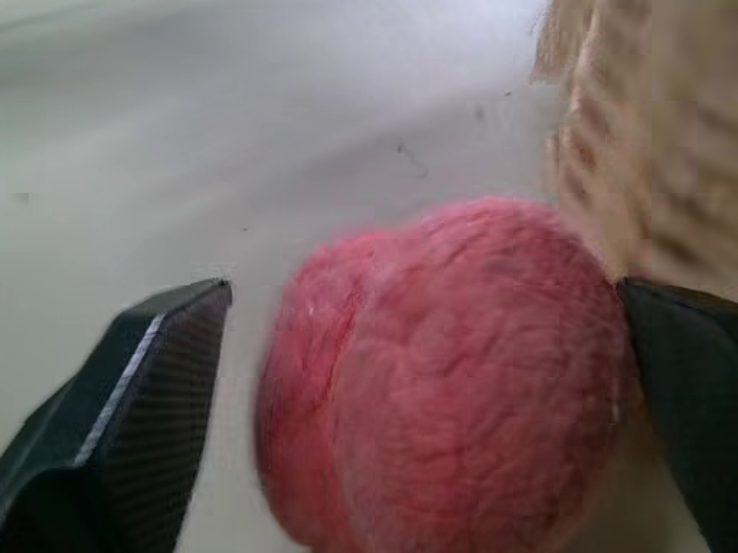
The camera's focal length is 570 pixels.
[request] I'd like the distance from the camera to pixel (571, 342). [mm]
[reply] About 77 mm.
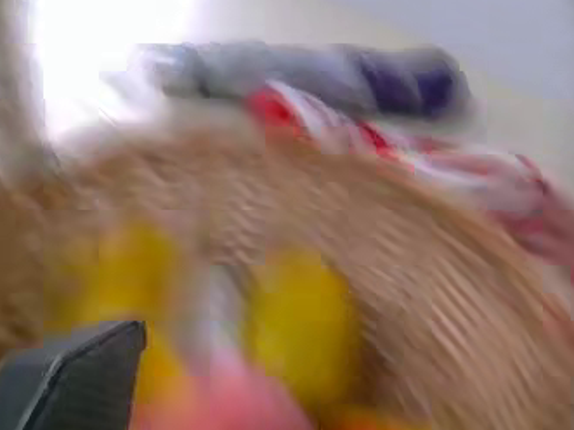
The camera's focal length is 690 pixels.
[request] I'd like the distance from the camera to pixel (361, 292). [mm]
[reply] About 279 mm.
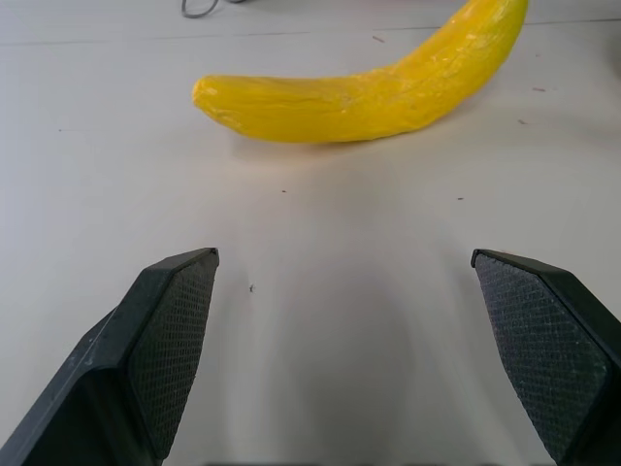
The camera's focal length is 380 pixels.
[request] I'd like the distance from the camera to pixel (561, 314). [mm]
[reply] About 67 mm.
